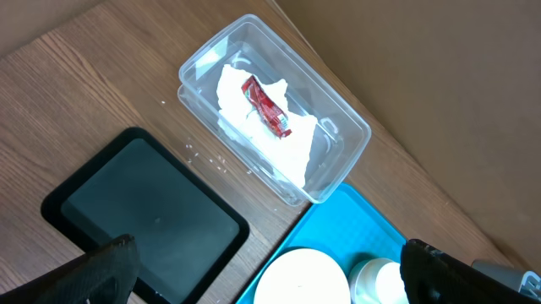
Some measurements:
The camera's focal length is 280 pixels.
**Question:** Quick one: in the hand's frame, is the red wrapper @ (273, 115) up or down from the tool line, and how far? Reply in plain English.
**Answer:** The gripper's vertical error to the red wrapper @ (273, 115), expressed in its own frame, is 10 cm down.

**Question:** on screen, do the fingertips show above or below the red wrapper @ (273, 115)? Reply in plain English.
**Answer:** The fingertips appear below the red wrapper @ (273, 115) in the 2D image.

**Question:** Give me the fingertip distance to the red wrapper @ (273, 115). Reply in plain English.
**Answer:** From the fingertips, the distance to the red wrapper @ (273, 115) comes to 45 cm.

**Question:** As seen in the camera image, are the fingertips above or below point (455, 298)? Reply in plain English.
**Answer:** The fingertips appear above point (455, 298) in the camera image.

